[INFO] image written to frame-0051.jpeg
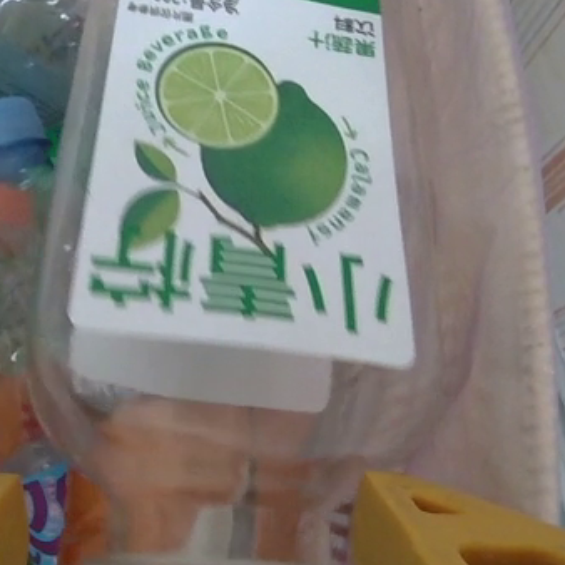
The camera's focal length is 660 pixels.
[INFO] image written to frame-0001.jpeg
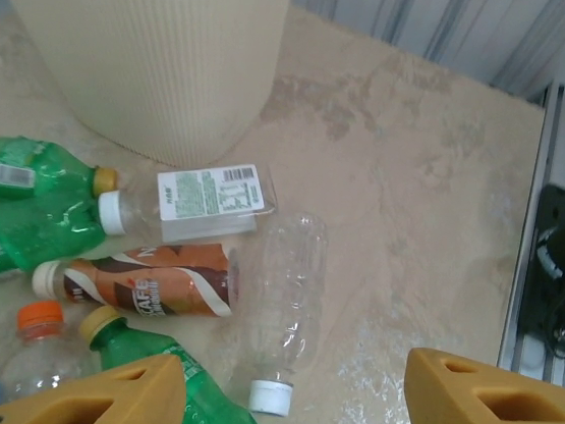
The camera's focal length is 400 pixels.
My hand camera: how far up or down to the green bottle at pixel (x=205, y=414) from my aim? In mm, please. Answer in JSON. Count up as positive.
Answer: {"up_mm": -164}
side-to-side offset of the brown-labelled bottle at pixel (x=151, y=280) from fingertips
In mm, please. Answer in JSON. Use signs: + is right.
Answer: {"right_mm": -107}
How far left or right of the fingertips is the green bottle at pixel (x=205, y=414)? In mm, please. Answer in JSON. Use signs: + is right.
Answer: {"right_mm": -58}
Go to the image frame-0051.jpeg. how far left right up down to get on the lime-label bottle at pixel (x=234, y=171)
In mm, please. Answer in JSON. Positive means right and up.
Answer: {"right_mm": 7, "up_mm": 39}
